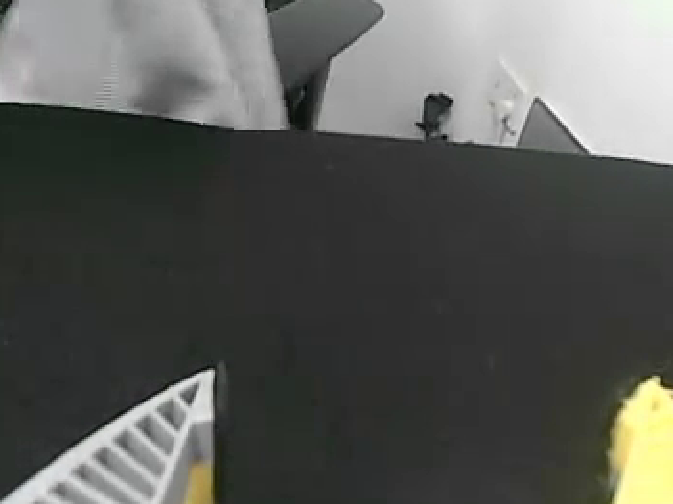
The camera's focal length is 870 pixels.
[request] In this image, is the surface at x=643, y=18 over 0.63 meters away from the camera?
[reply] yes
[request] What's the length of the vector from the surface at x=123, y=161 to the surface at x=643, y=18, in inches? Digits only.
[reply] 35
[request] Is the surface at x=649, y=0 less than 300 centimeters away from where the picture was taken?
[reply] yes
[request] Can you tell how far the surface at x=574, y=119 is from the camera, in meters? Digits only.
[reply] 1.24
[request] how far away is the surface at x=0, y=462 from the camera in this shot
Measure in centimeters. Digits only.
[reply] 26
